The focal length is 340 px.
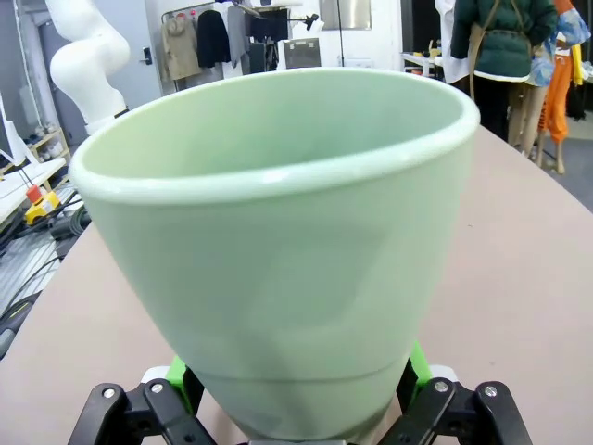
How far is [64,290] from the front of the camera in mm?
264

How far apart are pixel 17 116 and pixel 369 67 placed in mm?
3920

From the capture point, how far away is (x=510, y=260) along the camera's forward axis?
24.1 cm

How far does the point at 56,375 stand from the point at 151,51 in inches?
150.16

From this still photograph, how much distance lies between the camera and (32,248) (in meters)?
0.60

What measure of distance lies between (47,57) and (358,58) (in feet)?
12.87

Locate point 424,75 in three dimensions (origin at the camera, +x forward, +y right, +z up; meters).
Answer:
(2.527, 1.096, 1.359)

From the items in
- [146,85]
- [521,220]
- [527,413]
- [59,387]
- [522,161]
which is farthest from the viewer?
[146,85]

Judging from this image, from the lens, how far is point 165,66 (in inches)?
129.76

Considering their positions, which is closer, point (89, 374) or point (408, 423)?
point (408, 423)

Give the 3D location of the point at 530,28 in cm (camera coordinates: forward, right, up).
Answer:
(124.3, 125.6, 110.7)

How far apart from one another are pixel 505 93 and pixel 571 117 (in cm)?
351.6

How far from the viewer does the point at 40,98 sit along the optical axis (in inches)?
114.98

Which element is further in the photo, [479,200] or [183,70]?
[183,70]

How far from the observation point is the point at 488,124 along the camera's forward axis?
1.61 metres

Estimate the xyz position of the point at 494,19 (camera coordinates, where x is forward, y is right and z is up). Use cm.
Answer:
(122.5, 98.4, 106.8)

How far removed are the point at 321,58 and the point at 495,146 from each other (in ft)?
11.99

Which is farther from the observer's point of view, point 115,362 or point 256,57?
point 256,57

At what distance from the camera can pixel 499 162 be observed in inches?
15.36

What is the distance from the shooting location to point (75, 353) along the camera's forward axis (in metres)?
0.20

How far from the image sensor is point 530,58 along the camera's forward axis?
1.31 metres

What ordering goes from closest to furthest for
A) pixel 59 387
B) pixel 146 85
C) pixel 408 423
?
pixel 408 423 → pixel 59 387 → pixel 146 85

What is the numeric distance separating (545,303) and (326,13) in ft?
13.01
